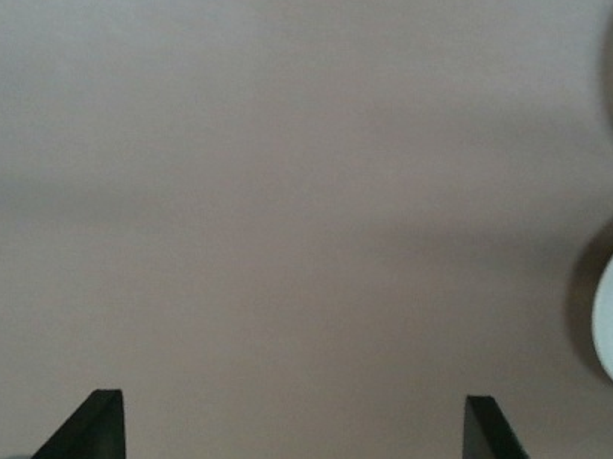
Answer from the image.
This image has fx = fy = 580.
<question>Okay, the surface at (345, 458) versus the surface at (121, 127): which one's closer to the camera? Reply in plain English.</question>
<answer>I'd say the surface at (121, 127).</answer>
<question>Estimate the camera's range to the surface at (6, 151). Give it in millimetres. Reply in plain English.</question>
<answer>That's 458 mm.</answer>
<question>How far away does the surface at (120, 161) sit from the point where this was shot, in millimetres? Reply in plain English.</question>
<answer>I'd say 458 mm.</answer>
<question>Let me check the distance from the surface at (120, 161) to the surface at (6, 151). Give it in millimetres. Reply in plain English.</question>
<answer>About 89 mm, straight-line.</answer>
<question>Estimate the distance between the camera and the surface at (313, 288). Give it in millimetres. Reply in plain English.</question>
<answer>About 485 mm from the camera.</answer>
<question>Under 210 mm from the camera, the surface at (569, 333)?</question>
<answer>No.</answer>
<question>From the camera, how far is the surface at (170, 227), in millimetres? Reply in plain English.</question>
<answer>Around 473 mm.</answer>
